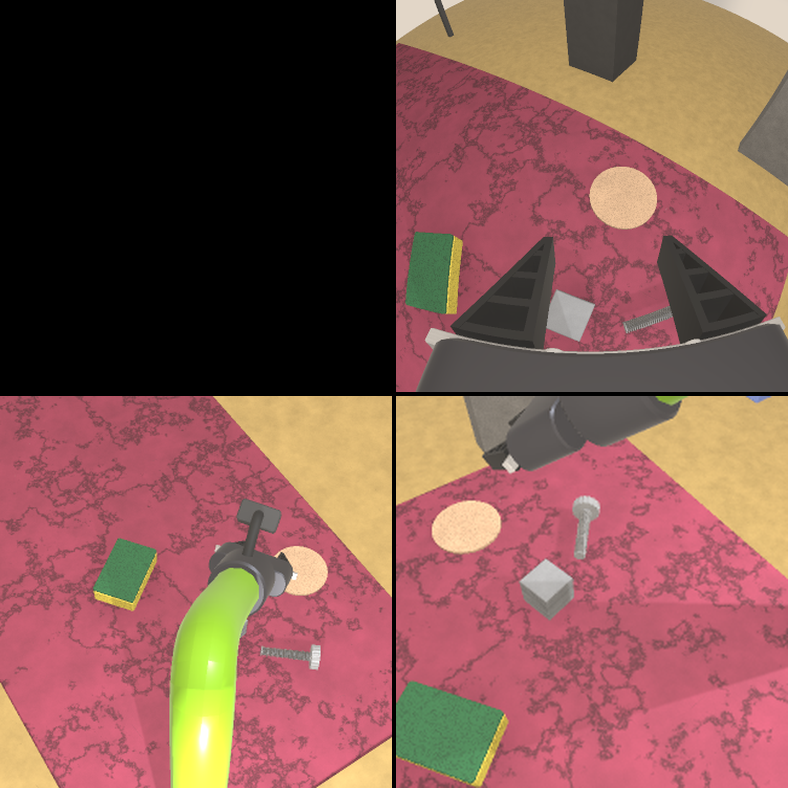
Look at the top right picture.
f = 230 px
Q: depth check: the block at (569,315) vs the coaster at (622,197), which is farther
A: coaster
Q: Which is nearer to us in this shot, the point at (644,174) or the sponge at (434,273)?
A: sponge at (434,273)
Q: I wonder if the bolt at (648,319) is further away from the camera than the point at (701,185). True or false?
A: false
Q: Give me the range from the camera to the point at (610,334). Measure in inches. Just the number.
A: 10
Q: Check whether the point at (557,213) lies at a greater depth than the point at (547,126). True or false?
A: false
Q: What's the camera depth reading for the point at (754,244) (inches)? Just the number.
A: 12
Q: From this vantage point, how far off is the point at (548,235) (inches)? Just the number.
A: 12
